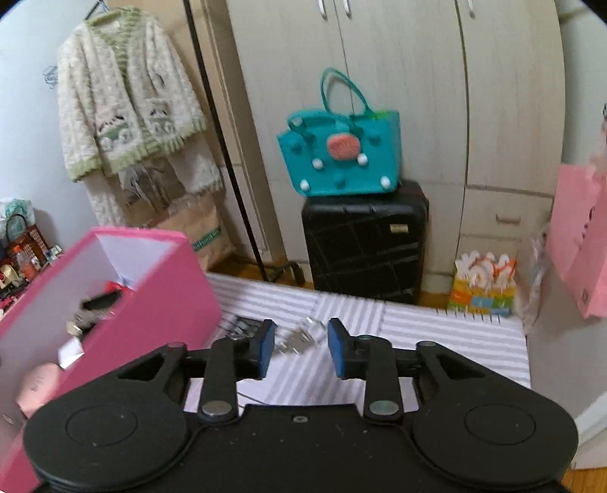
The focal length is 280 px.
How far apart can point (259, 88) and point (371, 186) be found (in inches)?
19.90

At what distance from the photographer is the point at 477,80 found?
0.555 m

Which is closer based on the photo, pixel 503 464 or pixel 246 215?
pixel 503 464

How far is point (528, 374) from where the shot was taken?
183 millimetres

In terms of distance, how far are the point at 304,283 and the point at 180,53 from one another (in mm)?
1167

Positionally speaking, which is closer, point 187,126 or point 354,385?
point 354,385

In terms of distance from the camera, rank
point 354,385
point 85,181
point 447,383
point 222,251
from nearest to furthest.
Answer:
point 447,383
point 354,385
point 85,181
point 222,251

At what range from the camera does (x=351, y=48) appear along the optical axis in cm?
63.6

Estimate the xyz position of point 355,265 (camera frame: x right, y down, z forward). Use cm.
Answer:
(16.4, 0.7, 83.8)

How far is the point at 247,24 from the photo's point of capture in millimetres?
662

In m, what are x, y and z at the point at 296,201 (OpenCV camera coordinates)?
(-0.015, -0.229, 1.050)

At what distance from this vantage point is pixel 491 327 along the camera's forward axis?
235 millimetres

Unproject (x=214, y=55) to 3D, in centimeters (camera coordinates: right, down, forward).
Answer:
(-33.6, -81.4, 85.6)

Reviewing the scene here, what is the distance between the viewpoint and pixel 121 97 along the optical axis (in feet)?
2.340

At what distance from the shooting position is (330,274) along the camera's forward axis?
88.7 centimetres

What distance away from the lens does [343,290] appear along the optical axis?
0.908 metres

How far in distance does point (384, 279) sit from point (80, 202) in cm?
155.2

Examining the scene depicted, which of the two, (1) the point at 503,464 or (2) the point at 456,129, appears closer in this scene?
(1) the point at 503,464

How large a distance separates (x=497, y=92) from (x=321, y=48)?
1.745 feet

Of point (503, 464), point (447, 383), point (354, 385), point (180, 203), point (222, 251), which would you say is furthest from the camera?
point (222, 251)

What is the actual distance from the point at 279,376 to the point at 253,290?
12.3 centimetres

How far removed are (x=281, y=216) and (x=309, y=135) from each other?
1.542 feet

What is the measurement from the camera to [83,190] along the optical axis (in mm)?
1182
